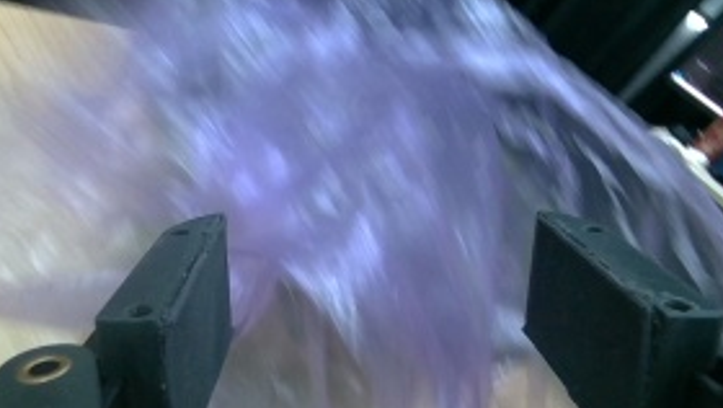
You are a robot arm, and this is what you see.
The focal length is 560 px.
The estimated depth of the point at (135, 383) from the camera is 68 mm.
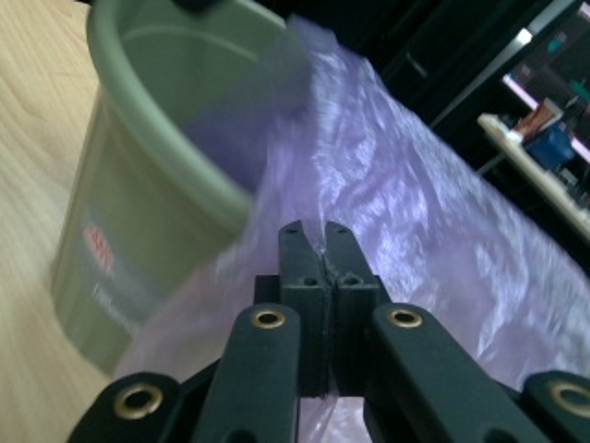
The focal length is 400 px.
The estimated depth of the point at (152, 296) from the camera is 189 mm.
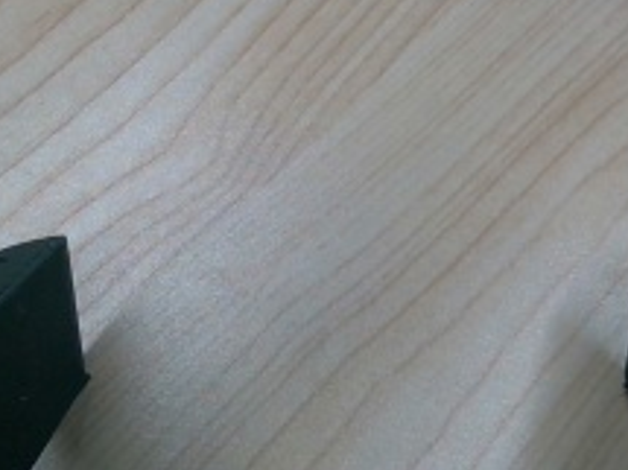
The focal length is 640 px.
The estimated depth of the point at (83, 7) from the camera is 138 mm.
